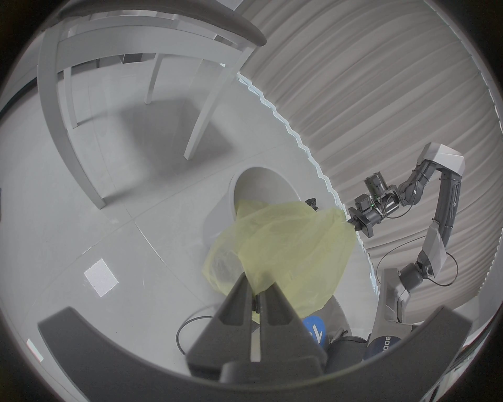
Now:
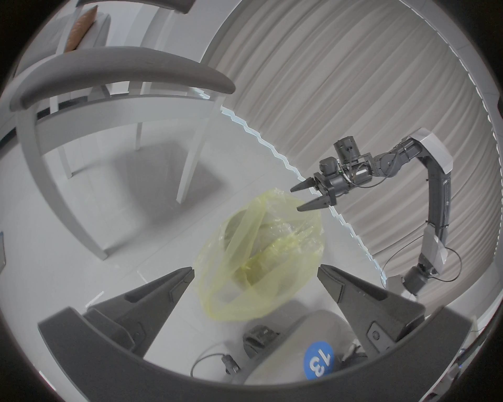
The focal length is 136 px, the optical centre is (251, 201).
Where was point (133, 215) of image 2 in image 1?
[137, 165]
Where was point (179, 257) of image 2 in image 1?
[180, 213]
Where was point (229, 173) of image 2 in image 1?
[240, 138]
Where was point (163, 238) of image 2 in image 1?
[166, 191]
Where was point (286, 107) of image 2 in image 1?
[307, 84]
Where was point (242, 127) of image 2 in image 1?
[258, 97]
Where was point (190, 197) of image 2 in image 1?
[198, 155]
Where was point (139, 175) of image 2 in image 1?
[148, 127]
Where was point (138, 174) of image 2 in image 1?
[147, 127]
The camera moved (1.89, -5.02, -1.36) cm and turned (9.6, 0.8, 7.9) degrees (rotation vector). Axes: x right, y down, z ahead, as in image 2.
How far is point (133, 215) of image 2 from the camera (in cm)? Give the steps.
Match in image 1: (137, 165)
Lens distortion: too large to triangulate
Estimated depth ~ 36.7 cm
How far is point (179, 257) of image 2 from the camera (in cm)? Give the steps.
Match in image 1: (180, 213)
Lens distortion: too large to triangulate
Estimated depth ~ 38.5 cm
